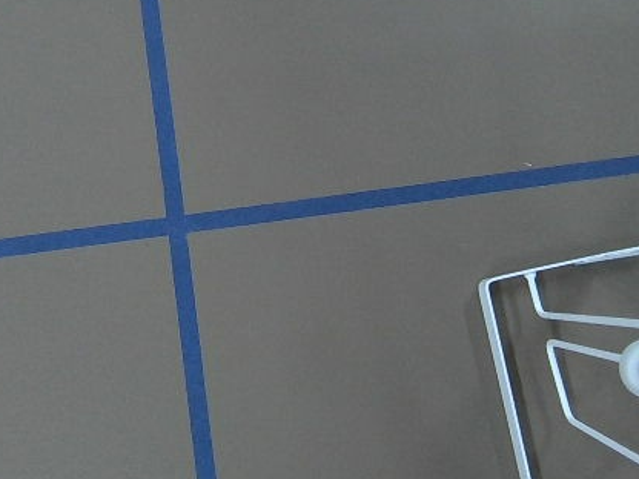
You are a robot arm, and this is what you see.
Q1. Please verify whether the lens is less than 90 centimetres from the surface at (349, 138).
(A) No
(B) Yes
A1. (B)

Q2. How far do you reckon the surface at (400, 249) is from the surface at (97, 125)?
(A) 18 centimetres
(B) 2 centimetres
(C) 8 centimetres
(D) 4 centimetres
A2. (A)

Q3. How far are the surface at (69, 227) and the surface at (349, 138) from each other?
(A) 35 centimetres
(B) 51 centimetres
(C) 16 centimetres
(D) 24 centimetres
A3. (C)

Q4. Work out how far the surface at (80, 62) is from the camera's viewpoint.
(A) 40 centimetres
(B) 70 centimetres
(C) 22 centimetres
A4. (A)

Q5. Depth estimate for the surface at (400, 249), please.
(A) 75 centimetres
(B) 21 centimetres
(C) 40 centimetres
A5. (C)

